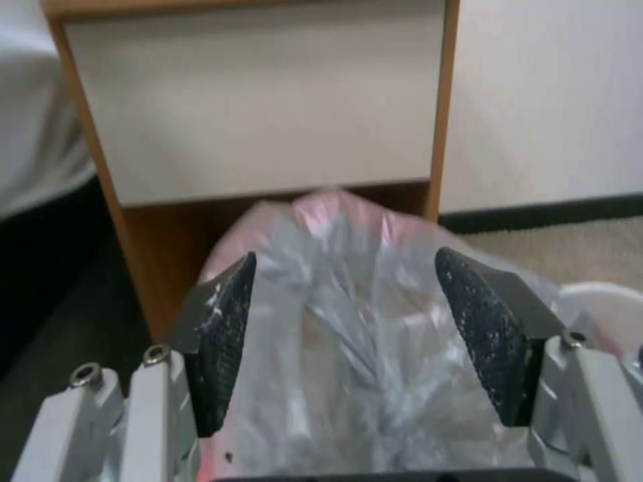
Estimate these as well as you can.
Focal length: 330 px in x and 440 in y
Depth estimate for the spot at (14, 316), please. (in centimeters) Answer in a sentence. The distance between the lens and the spot at (14, 316) is 36 centimeters.
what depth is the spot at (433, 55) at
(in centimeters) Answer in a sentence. The z-distance from the camera to the spot at (433, 55) is 32 centimeters.
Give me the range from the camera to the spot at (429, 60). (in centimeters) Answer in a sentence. The spot at (429, 60) lies at roughly 32 centimeters from the camera.
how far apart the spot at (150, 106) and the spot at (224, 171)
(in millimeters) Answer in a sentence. The vector from the spot at (150, 106) to the spot at (224, 171) has a length of 88 millimeters.
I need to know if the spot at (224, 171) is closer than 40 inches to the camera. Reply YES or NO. YES
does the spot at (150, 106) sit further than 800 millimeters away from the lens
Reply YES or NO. NO
